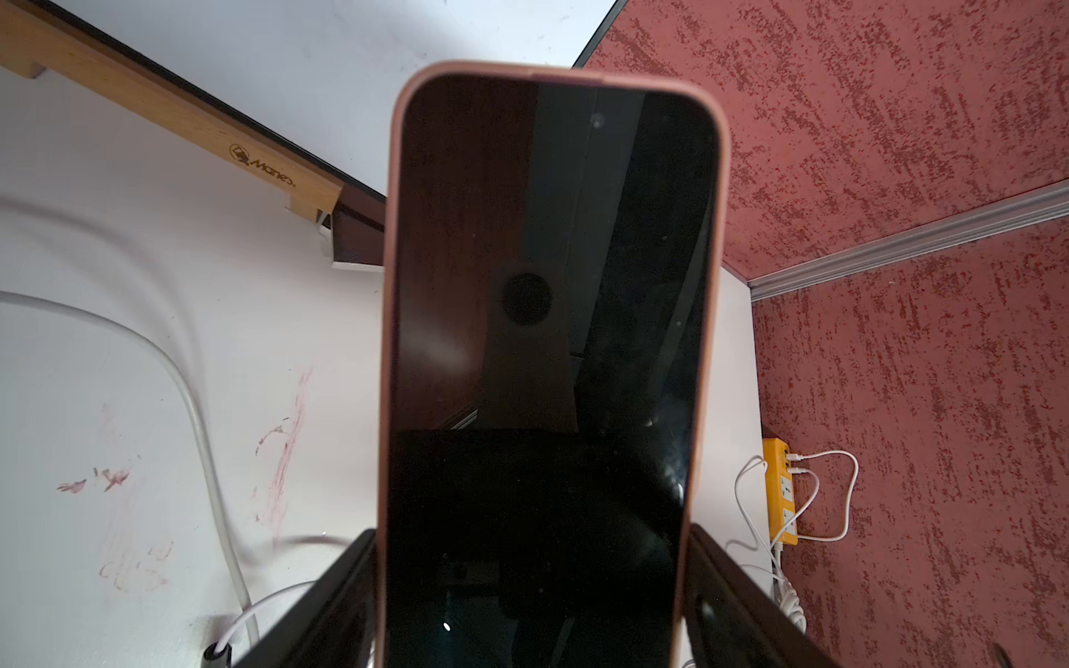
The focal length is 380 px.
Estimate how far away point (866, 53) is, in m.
0.389
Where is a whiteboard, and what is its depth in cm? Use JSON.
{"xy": [309, 65], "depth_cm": 22.0}
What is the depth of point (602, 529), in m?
0.088
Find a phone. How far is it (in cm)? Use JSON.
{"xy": [558, 175], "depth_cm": 8.0}
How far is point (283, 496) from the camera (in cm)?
25.0
